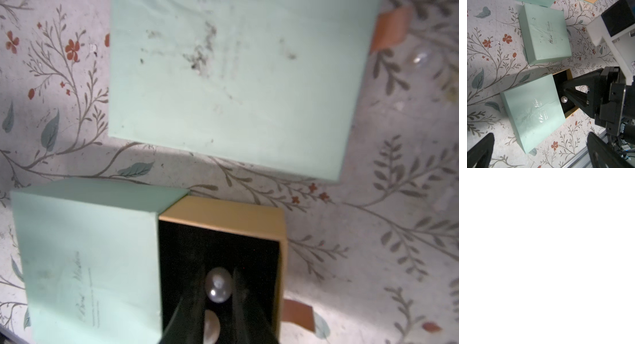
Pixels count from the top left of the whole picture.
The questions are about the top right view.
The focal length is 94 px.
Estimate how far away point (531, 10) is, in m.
0.163
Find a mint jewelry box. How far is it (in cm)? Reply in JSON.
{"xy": [533, 110], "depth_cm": 15.0}
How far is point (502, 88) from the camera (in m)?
0.164
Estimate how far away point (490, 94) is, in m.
0.154
